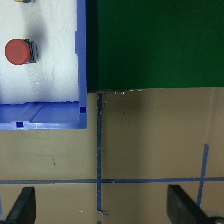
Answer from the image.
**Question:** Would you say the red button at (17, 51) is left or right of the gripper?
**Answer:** left

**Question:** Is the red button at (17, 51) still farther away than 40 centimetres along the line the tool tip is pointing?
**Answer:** Nope.

